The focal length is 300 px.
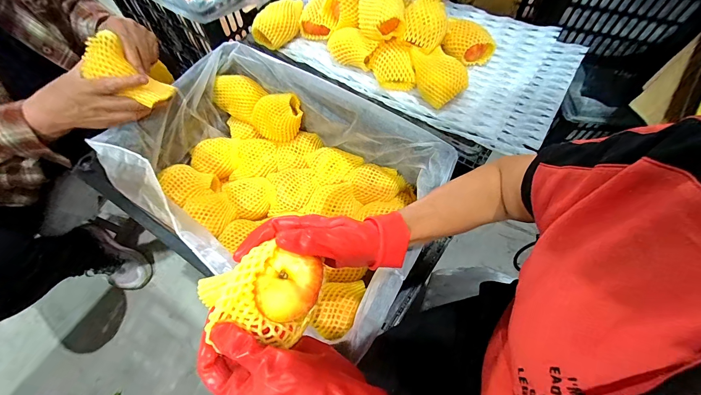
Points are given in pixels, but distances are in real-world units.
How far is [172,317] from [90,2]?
2.518 ft

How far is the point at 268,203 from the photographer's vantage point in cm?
56.6

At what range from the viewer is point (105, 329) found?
82.9 centimetres

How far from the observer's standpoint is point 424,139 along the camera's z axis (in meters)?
0.46

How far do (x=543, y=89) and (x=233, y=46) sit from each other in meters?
0.60

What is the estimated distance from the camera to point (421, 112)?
563 millimetres

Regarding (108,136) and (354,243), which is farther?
(108,136)

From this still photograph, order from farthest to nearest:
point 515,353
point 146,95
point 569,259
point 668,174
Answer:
point 146,95
point 515,353
point 569,259
point 668,174

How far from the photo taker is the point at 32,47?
1.738ft

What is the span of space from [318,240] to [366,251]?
0.05 metres

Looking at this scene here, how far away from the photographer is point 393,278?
36.6cm

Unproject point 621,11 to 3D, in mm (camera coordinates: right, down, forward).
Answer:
(663, -455, 724)

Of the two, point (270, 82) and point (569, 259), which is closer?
point (569, 259)

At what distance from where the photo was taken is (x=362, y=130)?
504 millimetres

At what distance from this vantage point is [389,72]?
562mm

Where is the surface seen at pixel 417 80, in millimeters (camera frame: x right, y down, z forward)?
(126, -221, 560)

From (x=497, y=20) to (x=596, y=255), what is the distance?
643mm

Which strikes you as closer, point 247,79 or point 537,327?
point 537,327

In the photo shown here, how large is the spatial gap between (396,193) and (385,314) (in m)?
0.27

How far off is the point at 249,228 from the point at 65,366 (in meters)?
0.72

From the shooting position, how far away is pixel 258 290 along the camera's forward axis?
265mm

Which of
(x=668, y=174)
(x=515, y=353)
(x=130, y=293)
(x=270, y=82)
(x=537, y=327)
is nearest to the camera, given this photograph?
(x=668, y=174)

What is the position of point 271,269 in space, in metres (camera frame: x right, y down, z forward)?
(-0.075, 0.069, 0.283)
